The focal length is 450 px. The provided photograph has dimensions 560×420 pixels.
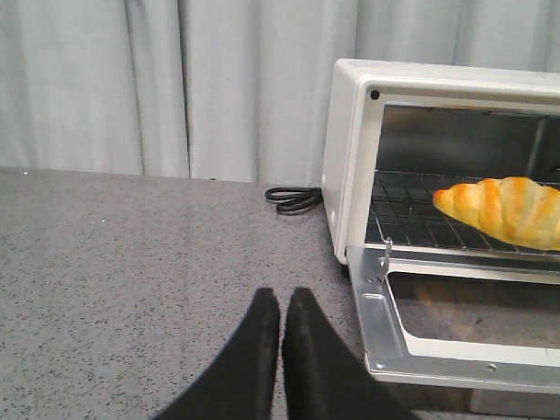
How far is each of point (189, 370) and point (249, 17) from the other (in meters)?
0.479

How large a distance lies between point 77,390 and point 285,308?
0.277 metres

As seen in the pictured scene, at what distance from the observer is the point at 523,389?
29.3 centimetres

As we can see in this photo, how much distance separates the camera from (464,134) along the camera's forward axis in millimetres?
531

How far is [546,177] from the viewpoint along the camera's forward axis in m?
0.577

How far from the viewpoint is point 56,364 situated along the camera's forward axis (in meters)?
0.338

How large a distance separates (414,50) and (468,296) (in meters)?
0.373

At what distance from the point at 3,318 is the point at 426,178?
1.509 feet

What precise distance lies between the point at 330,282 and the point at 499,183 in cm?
18.3

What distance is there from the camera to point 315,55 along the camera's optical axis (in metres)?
0.651

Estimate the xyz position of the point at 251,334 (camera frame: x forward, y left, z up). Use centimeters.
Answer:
(8.8, 0.6, -2.4)

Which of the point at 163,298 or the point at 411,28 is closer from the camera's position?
the point at 163,298

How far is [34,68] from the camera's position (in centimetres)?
65.5

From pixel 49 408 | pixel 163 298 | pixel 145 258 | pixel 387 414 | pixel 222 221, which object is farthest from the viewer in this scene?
pixel 222 221

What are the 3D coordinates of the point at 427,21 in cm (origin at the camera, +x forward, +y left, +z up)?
(63.4, -20.9, 26.7)

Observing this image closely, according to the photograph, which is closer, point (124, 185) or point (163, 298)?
point (163, 298)

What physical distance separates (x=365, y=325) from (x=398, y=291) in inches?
4.78

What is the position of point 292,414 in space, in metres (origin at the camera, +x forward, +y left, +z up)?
(0.089, -0.002, -0.039)

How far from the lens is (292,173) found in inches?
28.53

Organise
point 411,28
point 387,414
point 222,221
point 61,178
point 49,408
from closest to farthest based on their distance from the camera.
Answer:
1. point 387,414
2. point 49,408
3. point 222,221
4. point 411,28
5. point 61,178

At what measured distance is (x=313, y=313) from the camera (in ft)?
0.318

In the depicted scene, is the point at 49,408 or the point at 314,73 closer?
the point at 49,408

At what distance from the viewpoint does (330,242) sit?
54.5 centimetres
